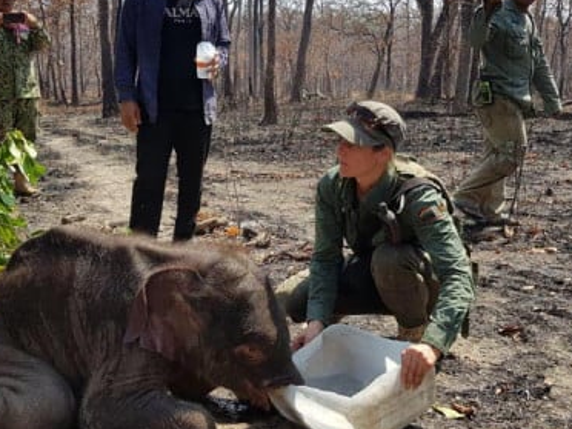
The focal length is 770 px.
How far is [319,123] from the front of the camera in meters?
21.3

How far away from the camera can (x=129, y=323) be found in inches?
121

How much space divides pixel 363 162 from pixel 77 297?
1.47 metres

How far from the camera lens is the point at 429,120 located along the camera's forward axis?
814 inches

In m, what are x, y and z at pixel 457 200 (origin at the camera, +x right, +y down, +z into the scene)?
(1.70, -0.14, 7.75)

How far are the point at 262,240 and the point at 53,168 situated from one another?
20.9 ft

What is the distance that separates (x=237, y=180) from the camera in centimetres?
1128

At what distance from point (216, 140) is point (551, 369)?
13.2 m

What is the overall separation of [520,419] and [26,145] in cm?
404

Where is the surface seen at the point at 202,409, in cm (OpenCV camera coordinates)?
(-34, 78, 307)

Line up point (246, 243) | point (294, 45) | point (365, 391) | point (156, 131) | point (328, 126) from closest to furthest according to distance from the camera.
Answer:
point (365, 391) < point (328, 126) < point (156, 131) < point (246, 243) < point (294, 45)

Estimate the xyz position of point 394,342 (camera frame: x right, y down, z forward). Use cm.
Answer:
(49, 58, 354)

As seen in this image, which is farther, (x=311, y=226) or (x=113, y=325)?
(x=311, y=226)

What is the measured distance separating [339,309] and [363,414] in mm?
1325

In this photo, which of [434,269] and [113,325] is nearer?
[113,325]

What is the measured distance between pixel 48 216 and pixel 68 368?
5387 mm

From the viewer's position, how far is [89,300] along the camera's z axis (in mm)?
3230

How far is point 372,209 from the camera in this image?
4.01 meters

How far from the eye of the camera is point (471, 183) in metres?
7.58

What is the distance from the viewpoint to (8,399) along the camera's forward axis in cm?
313

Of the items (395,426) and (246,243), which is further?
(246,243)

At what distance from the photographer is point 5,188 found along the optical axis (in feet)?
17.8

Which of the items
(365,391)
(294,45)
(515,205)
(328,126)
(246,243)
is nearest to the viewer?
(365,391)
